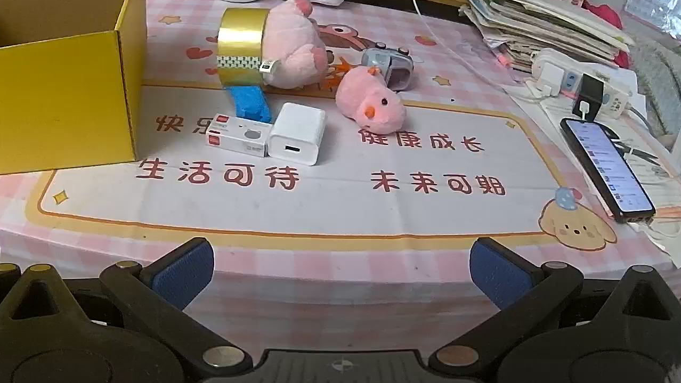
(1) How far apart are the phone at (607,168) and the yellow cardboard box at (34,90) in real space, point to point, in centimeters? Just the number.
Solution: 57.0
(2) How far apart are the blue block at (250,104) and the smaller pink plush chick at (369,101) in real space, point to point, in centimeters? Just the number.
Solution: 11.3
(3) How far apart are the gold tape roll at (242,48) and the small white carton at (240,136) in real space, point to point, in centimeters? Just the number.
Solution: 8.3
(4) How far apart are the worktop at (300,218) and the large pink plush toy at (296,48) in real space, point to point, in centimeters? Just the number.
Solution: 15.7
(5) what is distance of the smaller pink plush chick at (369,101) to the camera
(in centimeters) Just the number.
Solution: 37.9
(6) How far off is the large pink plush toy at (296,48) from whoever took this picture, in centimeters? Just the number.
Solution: 35.6
